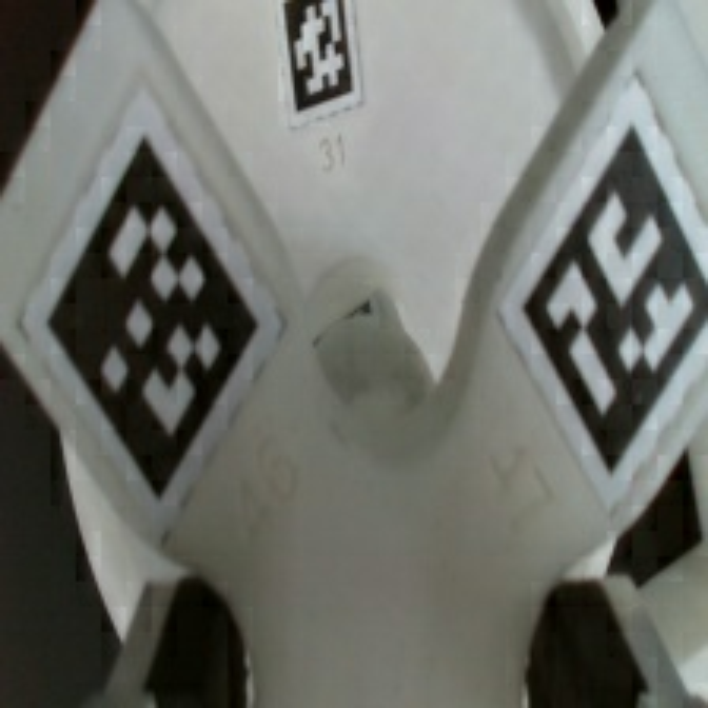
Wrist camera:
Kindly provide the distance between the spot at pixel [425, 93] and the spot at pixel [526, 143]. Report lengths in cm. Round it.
The distance separating the spot at pixel [425, 93] and the spot at pixel [526, 143] is roughly 4 cm.

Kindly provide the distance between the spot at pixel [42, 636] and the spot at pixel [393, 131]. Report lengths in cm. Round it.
The distance separating the spot at pixel [42, 636] and the spot at pixel [393, 131] is roughly 17 cm.

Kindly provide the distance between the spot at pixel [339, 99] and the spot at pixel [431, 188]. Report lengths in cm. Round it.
The distance separating the spot at pixel [339, 99] and the spot at pixel [431, 188] is roughly 4 cm.

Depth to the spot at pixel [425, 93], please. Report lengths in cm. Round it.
The spot at pixel [425, 93] appears at a camera distance of 17 cm.

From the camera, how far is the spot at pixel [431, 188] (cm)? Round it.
The distance between the lens and the spot at pixel [431, 188] is 18 cm.

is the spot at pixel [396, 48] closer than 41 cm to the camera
yes

